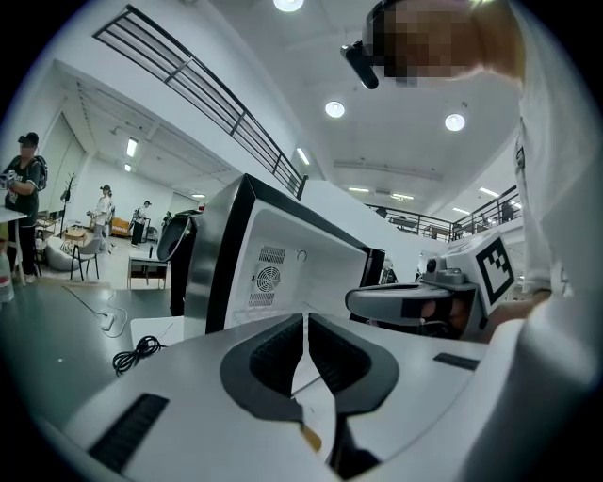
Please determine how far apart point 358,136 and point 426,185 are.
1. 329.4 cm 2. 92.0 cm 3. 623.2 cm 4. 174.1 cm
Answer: 1
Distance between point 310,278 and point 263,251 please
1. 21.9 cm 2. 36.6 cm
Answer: 1
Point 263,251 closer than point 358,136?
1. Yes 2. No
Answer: 1
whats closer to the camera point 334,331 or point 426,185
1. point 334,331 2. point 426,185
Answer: 1
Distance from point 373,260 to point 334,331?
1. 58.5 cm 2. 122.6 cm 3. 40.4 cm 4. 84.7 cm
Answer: 3
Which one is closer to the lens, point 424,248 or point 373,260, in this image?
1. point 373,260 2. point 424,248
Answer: 1
